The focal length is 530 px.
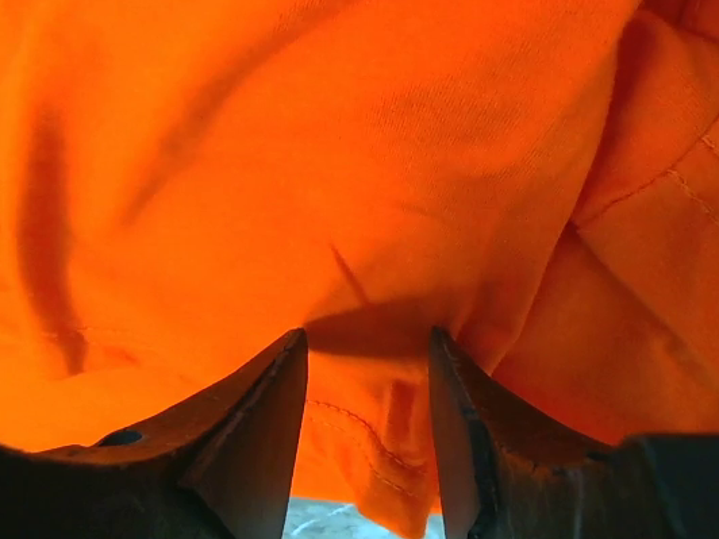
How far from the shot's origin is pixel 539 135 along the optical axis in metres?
0.106

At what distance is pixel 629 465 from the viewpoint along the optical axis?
3.3cm

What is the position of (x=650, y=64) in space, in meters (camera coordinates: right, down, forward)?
(0.058, -0.041, 0.103)

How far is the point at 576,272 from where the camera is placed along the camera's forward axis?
12.8 cm

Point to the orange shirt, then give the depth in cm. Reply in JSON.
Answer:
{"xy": [281, 119], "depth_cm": 12.4}

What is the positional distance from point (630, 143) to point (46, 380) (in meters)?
0.210

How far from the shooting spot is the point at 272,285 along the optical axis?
148 mm

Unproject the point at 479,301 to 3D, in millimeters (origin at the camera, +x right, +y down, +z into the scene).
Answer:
(30, 8, 132)

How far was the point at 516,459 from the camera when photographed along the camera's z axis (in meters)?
0.061

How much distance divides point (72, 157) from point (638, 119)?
14.2cm

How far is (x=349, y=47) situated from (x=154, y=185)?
66 millimetres

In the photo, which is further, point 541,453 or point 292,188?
point 292,188

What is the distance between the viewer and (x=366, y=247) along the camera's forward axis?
133 mm

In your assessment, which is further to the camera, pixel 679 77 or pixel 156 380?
pixel 156 380

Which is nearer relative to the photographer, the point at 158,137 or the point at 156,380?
the point at 158,137

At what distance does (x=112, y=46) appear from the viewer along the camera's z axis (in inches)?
5.14

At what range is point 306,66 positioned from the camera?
0.116 m

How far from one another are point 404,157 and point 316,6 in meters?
0.035
